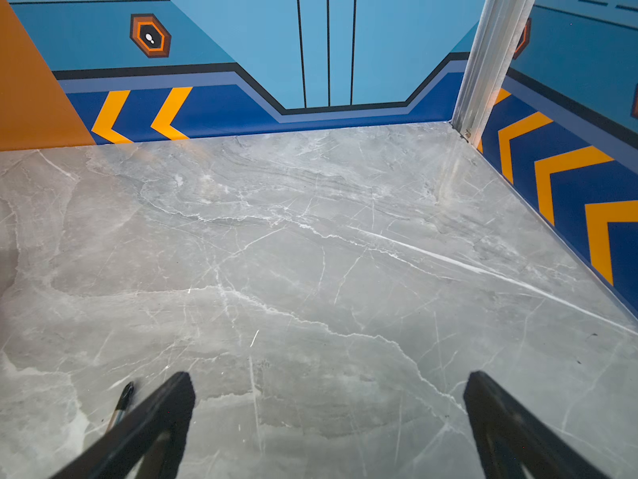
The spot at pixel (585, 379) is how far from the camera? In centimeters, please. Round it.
Estimated at 17 centimeters.

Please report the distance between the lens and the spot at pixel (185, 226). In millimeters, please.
Estimated at 276 millimeters.

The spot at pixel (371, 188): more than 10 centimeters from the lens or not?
yes

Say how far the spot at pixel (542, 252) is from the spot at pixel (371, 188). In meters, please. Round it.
Estimated: 0.17 meters.

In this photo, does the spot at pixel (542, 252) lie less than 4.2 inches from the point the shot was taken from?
no

